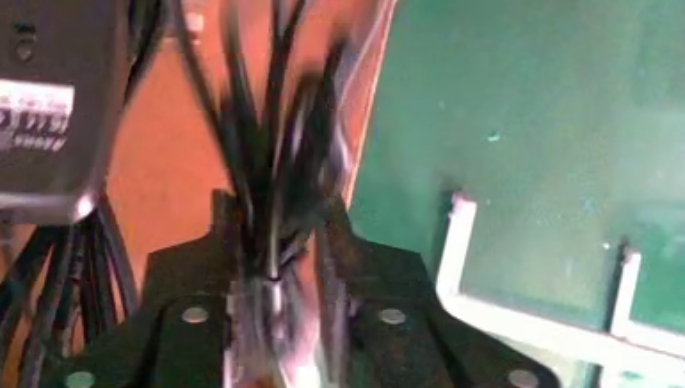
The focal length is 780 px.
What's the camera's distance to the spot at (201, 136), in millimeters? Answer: The camera is 347 millimeters from the spot at (201, 136).
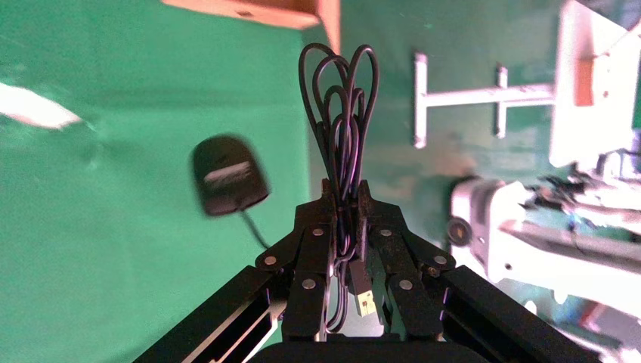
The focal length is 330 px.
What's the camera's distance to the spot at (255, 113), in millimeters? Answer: The camera is 439 millimeters from the spot at (255, 113).
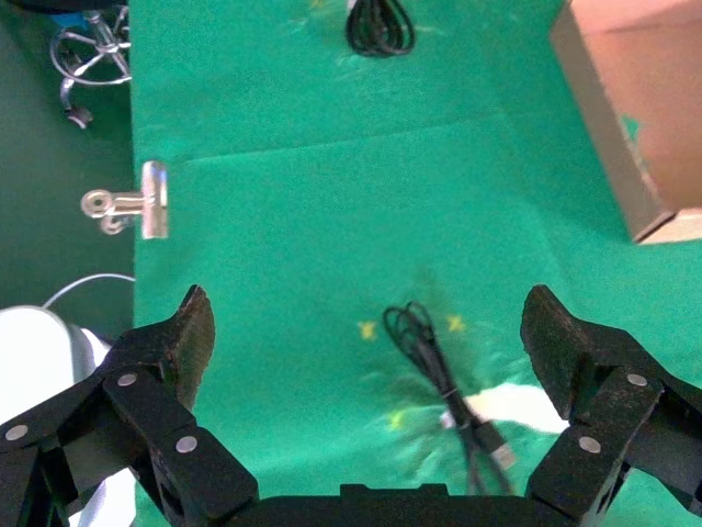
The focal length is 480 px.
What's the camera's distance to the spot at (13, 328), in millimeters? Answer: The camera is 751 millimeters from the spot at (13, 328).
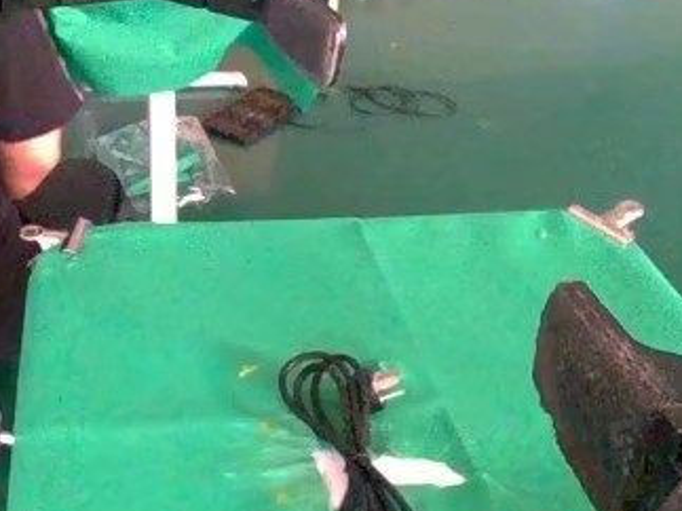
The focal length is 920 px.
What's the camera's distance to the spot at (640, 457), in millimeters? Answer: The camera is 123 millimeters from the spot at (640, 457).
